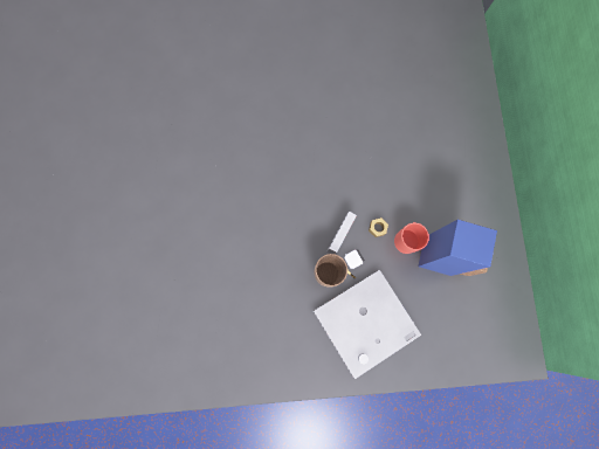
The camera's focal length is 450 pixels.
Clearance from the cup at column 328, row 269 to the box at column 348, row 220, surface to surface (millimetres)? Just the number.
13
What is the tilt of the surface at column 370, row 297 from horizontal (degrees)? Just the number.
0
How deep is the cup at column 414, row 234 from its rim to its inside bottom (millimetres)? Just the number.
65
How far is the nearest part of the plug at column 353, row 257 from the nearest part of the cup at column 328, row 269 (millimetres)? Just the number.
24
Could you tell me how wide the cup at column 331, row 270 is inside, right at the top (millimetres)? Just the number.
64
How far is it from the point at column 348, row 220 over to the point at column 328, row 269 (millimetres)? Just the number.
122
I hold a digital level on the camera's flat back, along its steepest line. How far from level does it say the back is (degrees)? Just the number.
12
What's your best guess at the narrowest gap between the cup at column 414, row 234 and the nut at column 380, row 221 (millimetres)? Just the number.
25
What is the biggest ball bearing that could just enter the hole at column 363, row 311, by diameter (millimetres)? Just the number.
19
